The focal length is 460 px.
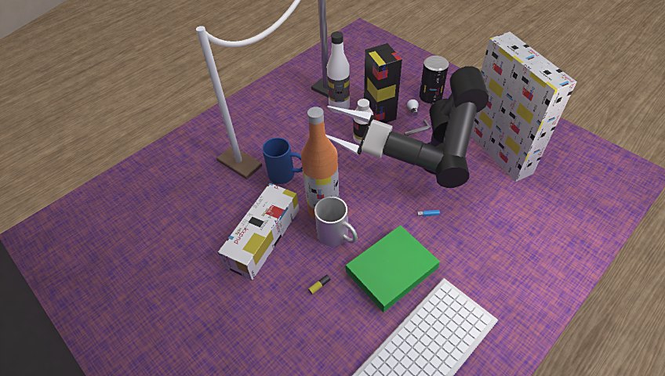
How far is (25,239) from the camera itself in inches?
41.69

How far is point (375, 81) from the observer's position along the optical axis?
115.0 cm

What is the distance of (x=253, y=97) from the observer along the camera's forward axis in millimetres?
1347

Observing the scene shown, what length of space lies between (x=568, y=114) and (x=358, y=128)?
1.806 m

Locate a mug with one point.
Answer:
(333,229)

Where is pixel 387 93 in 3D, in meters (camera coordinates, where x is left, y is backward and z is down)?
(-0.140, -1.175, -0.244)

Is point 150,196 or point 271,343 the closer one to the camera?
point 271,343

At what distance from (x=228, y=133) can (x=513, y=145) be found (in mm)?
672

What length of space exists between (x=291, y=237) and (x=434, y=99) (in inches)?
22.90

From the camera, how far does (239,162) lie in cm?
116.6

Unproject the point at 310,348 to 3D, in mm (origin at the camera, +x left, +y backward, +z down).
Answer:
(43, -877, 308)

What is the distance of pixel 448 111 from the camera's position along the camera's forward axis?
1006mm

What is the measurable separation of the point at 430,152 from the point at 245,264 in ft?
1.496

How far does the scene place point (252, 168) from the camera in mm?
1151

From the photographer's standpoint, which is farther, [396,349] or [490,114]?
[490,114]

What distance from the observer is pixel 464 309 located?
35.28 inches

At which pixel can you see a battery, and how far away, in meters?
(319, 284), 0.945 meters

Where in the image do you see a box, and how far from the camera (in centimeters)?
[382, 81], 113.8 centimeters

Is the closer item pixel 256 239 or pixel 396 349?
pixel 396 349

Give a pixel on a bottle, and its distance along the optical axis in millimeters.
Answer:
(318, 162), 911 millimeters

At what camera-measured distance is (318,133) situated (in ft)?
2.867
